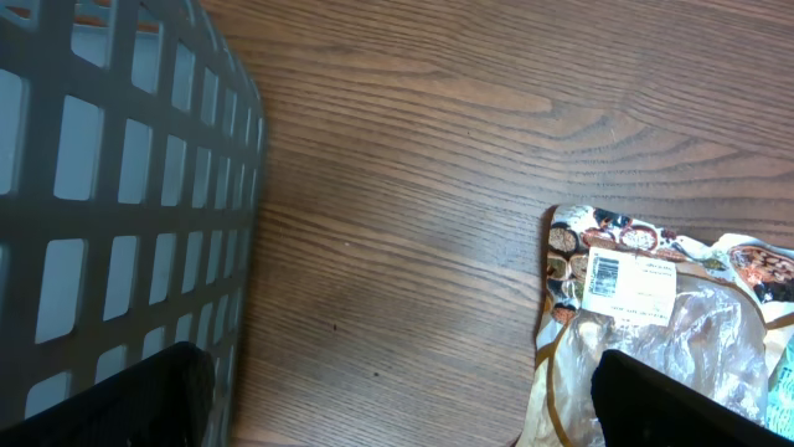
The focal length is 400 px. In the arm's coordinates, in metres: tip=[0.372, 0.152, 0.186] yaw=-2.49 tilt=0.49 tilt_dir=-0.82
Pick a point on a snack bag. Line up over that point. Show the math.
Snack bag: at (674, 299)
Where the gripper would land: (411, 279)
Error right in the picture ≈ 0.160 m
Error up in the picture ≈ -0.005 m
Picture right, in the arm's axes = (cos(yaw), sin(yaw)) = (cos(-2.49), sin(-2.49)) = (-0.795, -0.606)
Picture up, in the arm's axes = (-sin(yaw), cos(yaw)) = (0.606, -0.795)
Move = error right × picture right + error up × picture up = 0.160 × (-0.795, -0.606) + (-0.005) × (0.606, -0.795) = (-0.130, -0.093) m
New position = tip + move = (0.372, 0.152) + (-0.130, -0.093) = (0.242, 0.059) m
Distance to move = √((-0.130)² + (-0.093)²) = 0.160 m
Lined up before moving (within 0.02 m)? 0.160 ≥ 0.02, so no
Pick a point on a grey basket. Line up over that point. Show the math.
Grey basket: at (87, 221)
Where the gripper would land: (411, 279)
Error right in the picture ≈ -0.090 m
Error up in the picture ≈ 0.035 m
Picture right, in the arm's axes = (cos(yaw), sin(yaw)) = (cos(-2.49), sin(-2.49)) = (-0.795, -0.606)
Picture up, in the arm's axes = (-sin(yaw), cos(yaw)) = (0.606, -0.795)
Move = error right × picture right + error up × picture up = -0.090 × (-0.795, -0.606) + 0.035 × (0.606, -0.795) = (0.093, 0.027) m
New position = tip + move = (0.372, 0.152) + (0.093, 0.027) = (0.465, 0.179) m
Distance to move = √(0.093² + 0.027²) = 0.097 m
Lined up before moving (within 0.02 m)? 0.097 ≥ 0.02, so no
